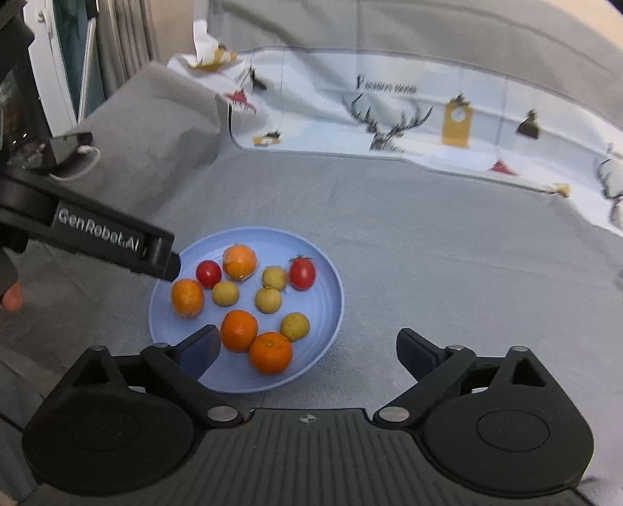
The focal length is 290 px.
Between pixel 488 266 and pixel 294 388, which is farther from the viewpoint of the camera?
pixel 488 266

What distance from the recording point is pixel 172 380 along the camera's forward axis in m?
0.067

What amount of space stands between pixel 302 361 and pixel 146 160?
320 millimetres

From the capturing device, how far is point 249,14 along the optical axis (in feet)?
1.487

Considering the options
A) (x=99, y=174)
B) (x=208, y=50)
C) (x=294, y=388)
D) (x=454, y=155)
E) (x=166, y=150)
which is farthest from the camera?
(x=454, y=155)

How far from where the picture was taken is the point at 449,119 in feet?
1.634

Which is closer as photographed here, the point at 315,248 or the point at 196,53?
the point at 315,248

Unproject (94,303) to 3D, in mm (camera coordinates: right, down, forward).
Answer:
(-251, 49, 271)

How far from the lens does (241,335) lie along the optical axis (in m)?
0.242

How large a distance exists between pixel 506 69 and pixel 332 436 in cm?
65.8

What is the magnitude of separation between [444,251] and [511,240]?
128 mm

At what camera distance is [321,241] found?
361 mm

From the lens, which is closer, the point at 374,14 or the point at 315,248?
the point at 315,248

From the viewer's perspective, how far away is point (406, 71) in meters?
0.465

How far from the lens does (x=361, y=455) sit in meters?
0.045

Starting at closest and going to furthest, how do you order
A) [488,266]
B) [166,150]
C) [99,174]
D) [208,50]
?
1. [99,174]
2. [488,266]
3. [166,150]
4. [208,50]

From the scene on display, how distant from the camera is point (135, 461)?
0.037m

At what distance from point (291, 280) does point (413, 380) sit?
155 millimetres

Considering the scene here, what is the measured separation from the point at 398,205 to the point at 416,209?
2.7cm

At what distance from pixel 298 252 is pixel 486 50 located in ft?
1.783

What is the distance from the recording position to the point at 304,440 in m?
0.049

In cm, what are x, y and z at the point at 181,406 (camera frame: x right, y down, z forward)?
(-3.2, 3.6, 6.1)

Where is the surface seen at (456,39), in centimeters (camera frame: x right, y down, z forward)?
(28.8, -43.3, 38.9)
